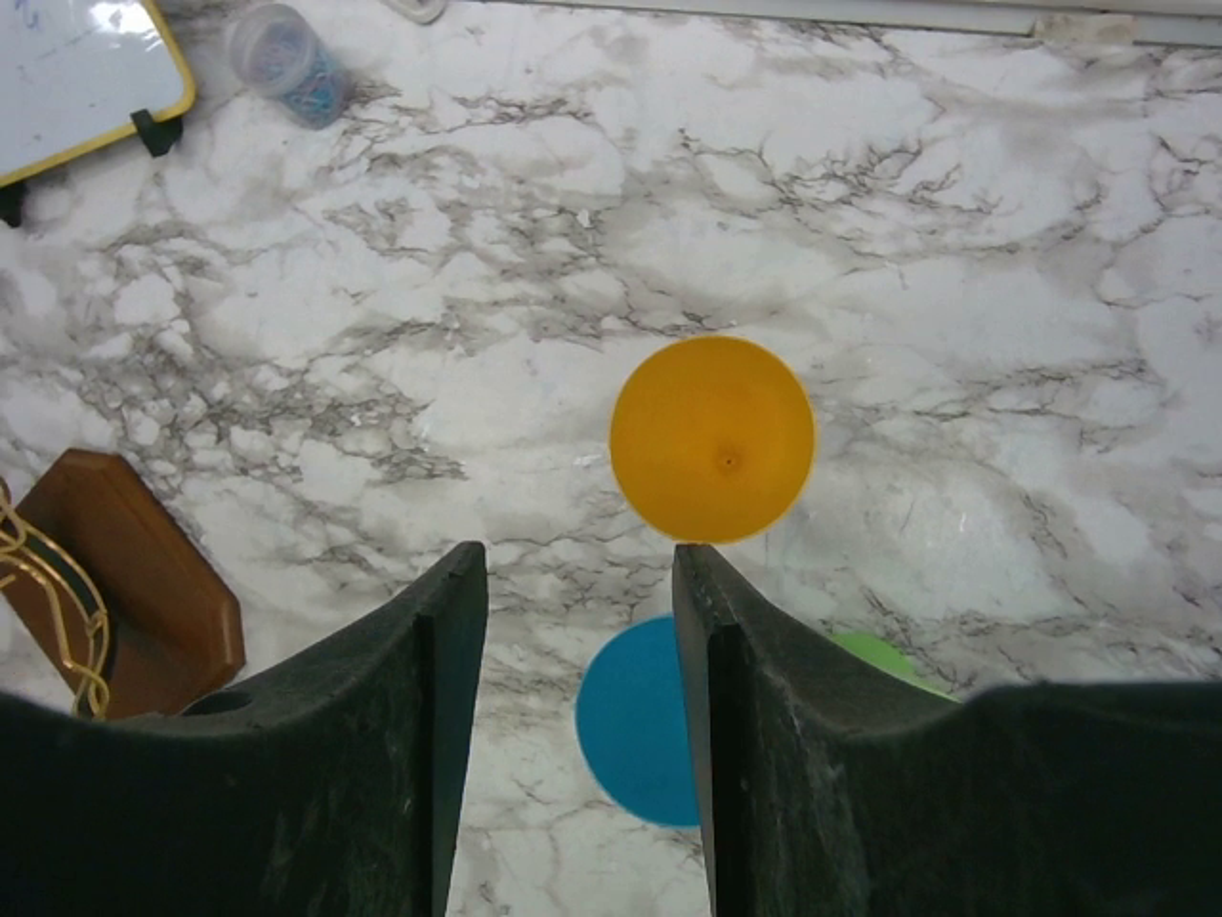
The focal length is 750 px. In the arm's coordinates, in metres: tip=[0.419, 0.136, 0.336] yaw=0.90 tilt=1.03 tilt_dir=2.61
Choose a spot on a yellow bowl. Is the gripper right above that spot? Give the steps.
Yellow bowl: at (715, 434)
Going straight down, the gripper lands at: (714, 557)
Gap right in the picture ≈ 0.015 m
Gap up in the picture ≈ 0.048 m
Picture right, in the arm's axes = (cos(yaw), sin(yaw)) = (cos(0.90), sin(0.90)) = (0.622, 0.783)
Picture up, in the arm's axes = (-sin(yaw), cos(yaw)) = (-0.783, 0.622)
Move = gap right * picture right + gap up * picture up = 0.015 * (0.622, 0.783) + 0.048 * (-0.783, 0.622) = (-0.028, 0.042) m
Goal = tip + move = (0.419, 0.136) + (-0.028, 0.042) = (0.391, 0.178) m
Length of the move = sqrt((-0.028)^2 + 0.042^2) = 0.050 m
Lined up (within 0.02 m)? 0.050 >= 0.02, so no
